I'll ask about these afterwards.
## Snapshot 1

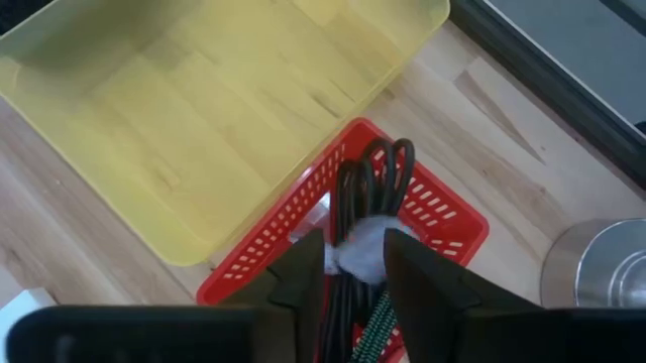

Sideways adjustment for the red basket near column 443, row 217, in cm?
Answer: 7 centimetres right
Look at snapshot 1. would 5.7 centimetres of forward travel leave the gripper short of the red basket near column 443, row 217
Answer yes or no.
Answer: Yes
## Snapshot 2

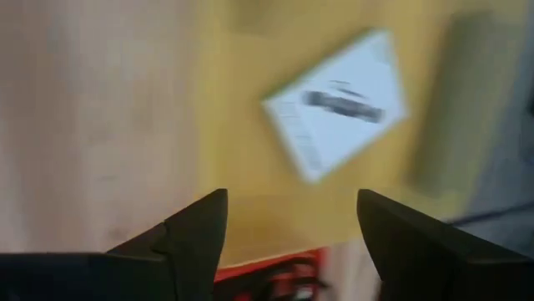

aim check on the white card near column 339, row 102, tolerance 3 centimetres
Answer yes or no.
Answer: No
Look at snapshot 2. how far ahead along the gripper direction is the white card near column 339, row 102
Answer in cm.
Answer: Approximately 12 centimetres
